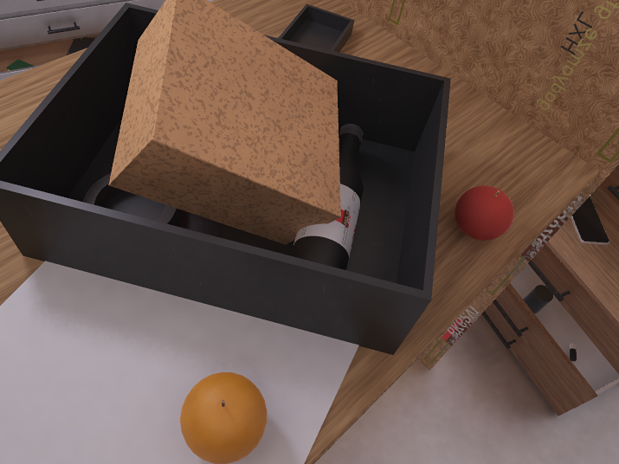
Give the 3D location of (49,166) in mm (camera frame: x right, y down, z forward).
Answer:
(-271, -68, 511)

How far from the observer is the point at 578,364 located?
1270 mm

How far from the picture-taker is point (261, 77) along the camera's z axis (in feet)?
1.591

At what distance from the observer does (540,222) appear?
2.071 feet

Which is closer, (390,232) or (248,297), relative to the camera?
(248,297)

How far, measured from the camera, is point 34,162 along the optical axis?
0.483 m

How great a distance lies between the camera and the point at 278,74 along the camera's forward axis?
50.4cm

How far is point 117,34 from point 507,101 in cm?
54.8

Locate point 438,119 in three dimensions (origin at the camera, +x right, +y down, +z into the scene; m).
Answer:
(0.142, -0.124, 0.550)

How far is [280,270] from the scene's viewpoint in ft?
1.387

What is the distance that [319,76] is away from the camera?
0.551 meters

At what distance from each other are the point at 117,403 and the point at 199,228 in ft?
0.667

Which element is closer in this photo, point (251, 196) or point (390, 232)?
point (251, 196)

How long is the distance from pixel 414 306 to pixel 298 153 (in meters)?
0.182

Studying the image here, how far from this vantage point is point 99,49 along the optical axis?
1.805 feet

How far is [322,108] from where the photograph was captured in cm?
53.4

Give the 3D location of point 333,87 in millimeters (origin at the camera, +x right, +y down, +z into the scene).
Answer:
(27, -164, 562)

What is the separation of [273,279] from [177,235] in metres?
0.091

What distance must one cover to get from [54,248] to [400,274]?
356mm

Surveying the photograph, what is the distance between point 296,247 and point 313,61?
0.780ft
